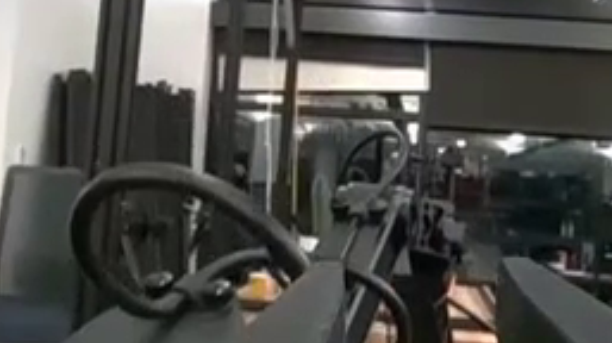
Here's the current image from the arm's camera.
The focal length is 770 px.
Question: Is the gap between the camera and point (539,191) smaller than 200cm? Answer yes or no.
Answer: No.

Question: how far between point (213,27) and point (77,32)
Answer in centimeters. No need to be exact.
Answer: They're about 78cm apart.

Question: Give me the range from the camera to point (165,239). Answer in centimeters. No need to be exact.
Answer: About 226cm from the camera.

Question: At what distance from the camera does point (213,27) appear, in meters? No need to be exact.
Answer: I'd estimate 4.66m.

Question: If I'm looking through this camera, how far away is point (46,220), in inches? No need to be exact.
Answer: About 132in.

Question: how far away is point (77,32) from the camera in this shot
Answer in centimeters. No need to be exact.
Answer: The depth is 463cm.

